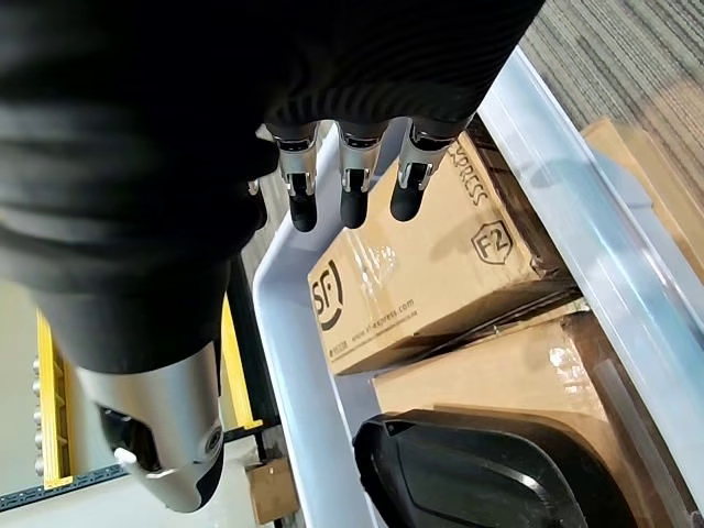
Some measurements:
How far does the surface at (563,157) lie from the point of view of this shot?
6.5 in, roughly.
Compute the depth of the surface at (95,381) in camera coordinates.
Estimated at 2.5 in.
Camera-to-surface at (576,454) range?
8.4 in from the camera.
